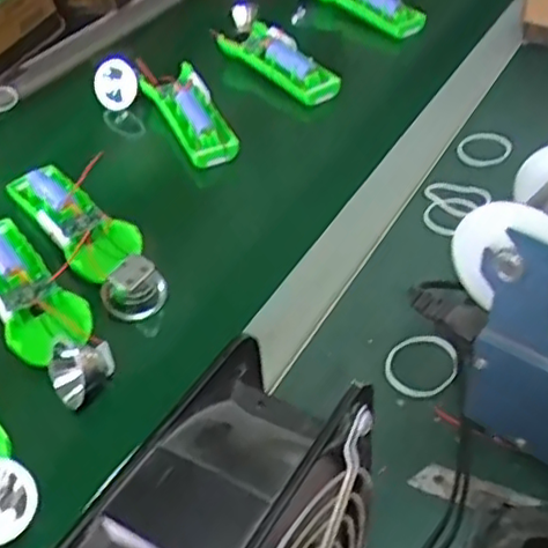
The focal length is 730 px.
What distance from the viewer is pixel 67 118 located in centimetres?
88.4

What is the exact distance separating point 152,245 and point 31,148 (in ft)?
0.634

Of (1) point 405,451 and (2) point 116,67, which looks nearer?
(1) point 405,451

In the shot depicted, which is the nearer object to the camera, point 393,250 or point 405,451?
point 405,451

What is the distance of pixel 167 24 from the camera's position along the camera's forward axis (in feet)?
3.290

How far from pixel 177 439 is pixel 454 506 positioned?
199mm

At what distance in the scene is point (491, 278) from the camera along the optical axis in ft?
1.152

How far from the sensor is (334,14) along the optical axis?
3.216 ft

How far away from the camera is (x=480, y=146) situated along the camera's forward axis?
2.152 feet

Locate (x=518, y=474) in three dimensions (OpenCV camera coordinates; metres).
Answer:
(0.129, 0.106, 0.386)

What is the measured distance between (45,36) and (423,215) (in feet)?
1.934

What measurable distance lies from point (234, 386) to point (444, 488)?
0.562ft

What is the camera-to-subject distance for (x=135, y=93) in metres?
0.753

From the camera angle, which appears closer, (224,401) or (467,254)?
(224,401)

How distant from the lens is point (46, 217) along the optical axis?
558 millimetres

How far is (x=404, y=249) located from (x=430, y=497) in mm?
208

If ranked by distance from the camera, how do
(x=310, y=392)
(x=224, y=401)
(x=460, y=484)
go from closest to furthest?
(x=224, y=401) < (x=460, y=484) < (x=310, y=392)

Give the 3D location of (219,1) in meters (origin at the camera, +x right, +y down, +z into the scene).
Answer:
(-0.081, -0.400, 1.067)

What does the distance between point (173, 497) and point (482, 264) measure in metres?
0.202

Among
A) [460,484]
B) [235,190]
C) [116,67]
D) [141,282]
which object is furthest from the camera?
[235,190]

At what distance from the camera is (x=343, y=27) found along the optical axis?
97.9 centimetres

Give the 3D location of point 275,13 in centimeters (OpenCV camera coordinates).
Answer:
(0.2, -35.8, 100.0)

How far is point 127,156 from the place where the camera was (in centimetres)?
83.4
